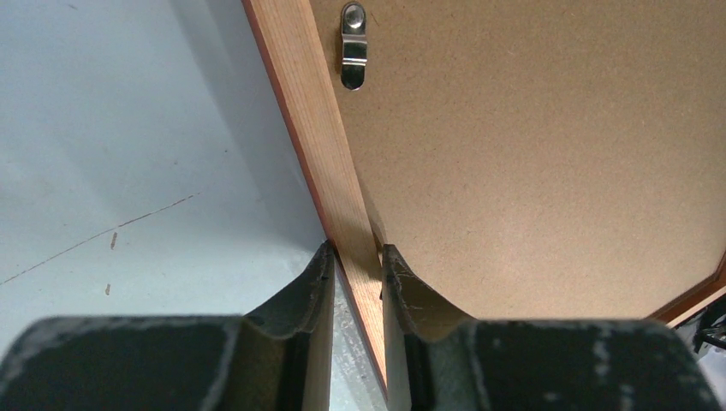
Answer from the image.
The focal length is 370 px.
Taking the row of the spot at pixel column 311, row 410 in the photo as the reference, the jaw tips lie above it.
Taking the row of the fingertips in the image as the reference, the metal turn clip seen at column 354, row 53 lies above it.
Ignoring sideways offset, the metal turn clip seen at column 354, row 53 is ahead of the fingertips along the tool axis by 2.5 centimeters.
